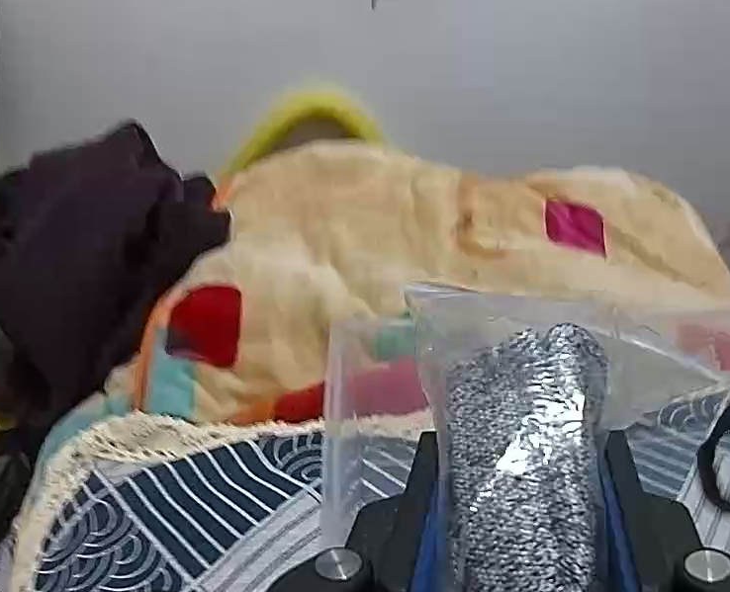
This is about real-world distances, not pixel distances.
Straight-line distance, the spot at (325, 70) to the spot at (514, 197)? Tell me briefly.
Around 841 millimeters.

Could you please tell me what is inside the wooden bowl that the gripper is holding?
It's a clear plastic bag, not a bowl.

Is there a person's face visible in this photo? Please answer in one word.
No

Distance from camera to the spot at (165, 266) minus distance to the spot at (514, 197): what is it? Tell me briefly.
Something like -115 millimeters.

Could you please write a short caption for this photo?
Gripper holding a bagged silvery item

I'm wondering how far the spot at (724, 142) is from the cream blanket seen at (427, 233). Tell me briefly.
I'd say 1311 millimeters.

